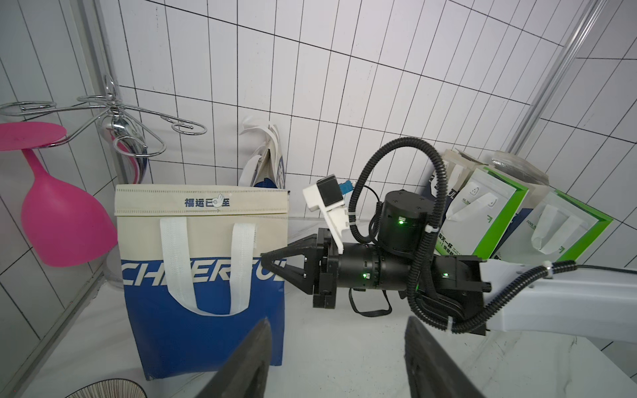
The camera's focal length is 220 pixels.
### How far from the surface at [433, 383] is the surface at [382, 334]?
17.6 inches

### How far from the surface at [321, 77] is the surface at [274, 355]?
22.6 inches

### How far from the surface at [227, 343] is the surface at [251, 179]?
10.6 inches

### Could you figure out which of the surface at [251, 179] and the surface at [544, 43] is farther away?
the surface at [544, 43]

### what is distance of the surface at [274, 355] to the camera
13.4 inches

### Let me know the depth of the surface at [227, 343].
12.4 inches

### am i right that the surface at [382, 334] is further from camera than the surface at [433, 383]
Answer yes or no.
yes

### Say the depth of the surface at [321, 77].
22.8 inches

